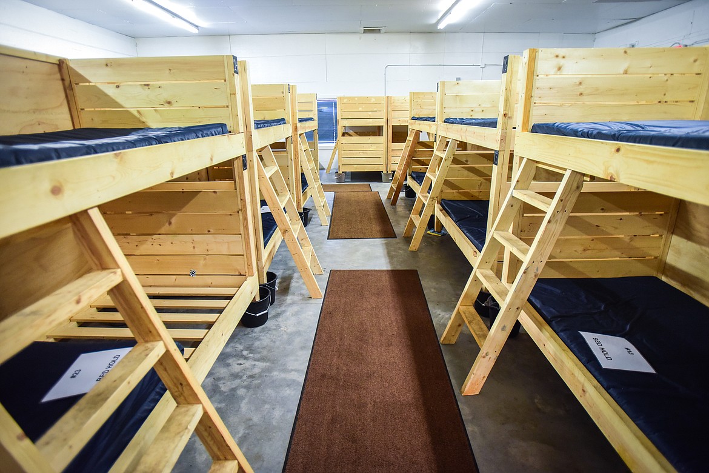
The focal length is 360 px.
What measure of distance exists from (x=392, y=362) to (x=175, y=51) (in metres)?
9.98

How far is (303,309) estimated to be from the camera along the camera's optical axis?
2.82 m

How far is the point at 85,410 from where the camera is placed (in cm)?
83

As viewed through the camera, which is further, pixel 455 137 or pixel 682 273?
pixel 455 137

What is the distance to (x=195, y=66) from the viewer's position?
82.5 inches

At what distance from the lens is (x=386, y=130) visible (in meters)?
7.41

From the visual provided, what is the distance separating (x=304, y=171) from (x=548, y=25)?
746 centimetres

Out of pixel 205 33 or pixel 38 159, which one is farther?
pixel 205 33

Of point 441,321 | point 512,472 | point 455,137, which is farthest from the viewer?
point 455,137

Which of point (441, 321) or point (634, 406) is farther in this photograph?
point (441, 321)

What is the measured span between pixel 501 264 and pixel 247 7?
6645mm

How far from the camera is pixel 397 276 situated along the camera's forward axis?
3.38 metres

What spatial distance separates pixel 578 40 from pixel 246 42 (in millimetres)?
8481

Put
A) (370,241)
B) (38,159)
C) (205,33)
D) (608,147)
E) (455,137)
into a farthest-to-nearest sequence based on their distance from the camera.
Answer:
(205,33), (370,241), (455,137), (608,147), (38,159)

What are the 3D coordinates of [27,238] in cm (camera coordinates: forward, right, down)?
(172, -155, 1)

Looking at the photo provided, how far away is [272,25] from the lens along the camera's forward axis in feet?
26.0

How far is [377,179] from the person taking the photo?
27.1 feet

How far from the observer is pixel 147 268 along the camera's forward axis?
2.51 m

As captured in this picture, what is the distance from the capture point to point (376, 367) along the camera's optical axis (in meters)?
2.14

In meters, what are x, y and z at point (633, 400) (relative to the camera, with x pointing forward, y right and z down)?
(1.26, 0.97, 0.57)

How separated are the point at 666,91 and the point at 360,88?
792cm

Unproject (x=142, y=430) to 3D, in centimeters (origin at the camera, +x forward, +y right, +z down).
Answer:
(113, -66, 61)

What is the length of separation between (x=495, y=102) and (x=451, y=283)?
1.97 metres
